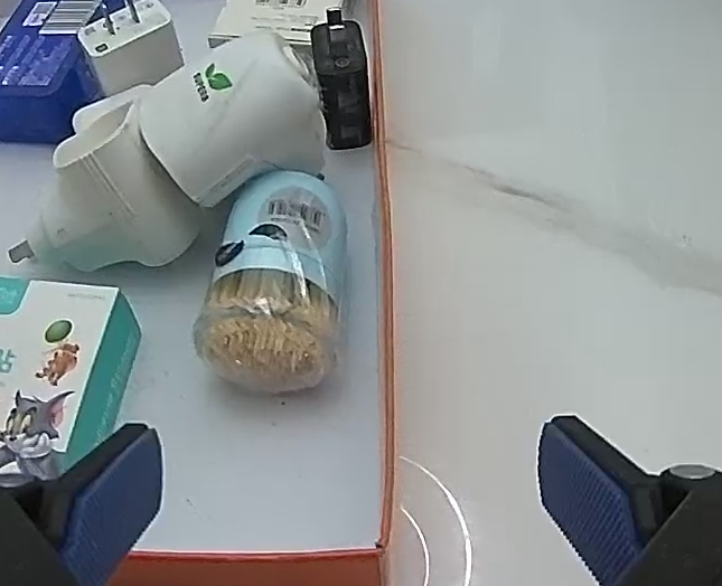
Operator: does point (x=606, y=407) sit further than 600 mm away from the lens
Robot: no
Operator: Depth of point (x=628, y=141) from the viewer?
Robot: about 362 mm
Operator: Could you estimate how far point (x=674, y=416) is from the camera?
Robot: about 284 mm
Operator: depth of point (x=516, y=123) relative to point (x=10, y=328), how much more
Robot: about 89 mm
